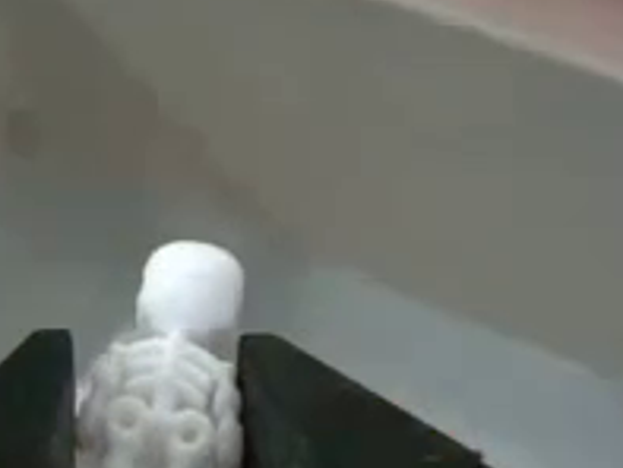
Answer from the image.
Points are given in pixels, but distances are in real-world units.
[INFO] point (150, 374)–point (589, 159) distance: 108 mm.
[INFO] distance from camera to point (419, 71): 183 mm.
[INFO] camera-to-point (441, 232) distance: 214 mm.
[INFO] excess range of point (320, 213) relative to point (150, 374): 117 mm.
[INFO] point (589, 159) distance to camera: 188 mm.
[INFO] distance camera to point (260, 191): 220 mm.
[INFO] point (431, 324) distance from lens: 233 mm.
